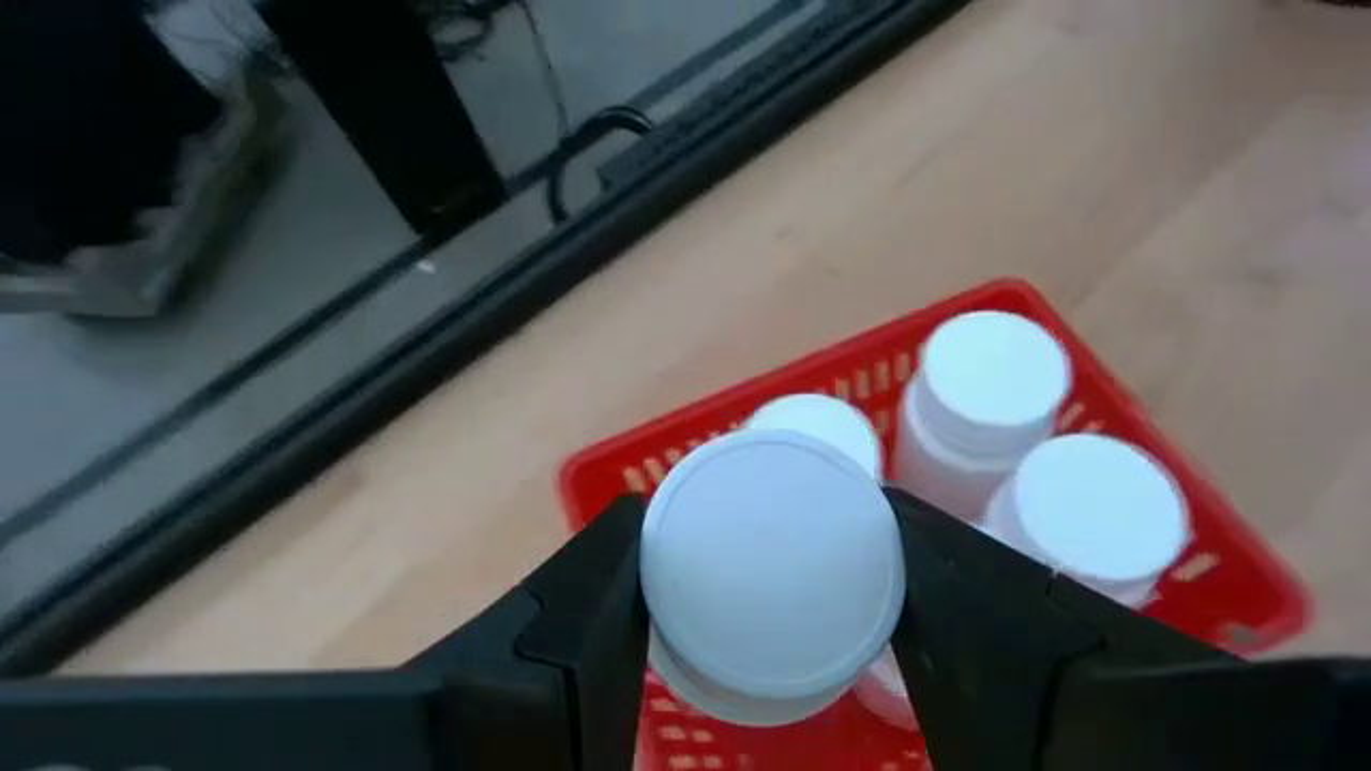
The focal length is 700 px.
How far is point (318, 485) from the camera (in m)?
0.28
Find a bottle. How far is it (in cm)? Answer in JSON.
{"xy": [982, 399], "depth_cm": 16.9}
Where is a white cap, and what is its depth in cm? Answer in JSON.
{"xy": [821, 416], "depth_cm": 17.2}
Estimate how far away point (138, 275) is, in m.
1.54
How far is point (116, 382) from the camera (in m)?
1.53
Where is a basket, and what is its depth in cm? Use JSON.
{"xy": [1230, 598], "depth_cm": 15.8}
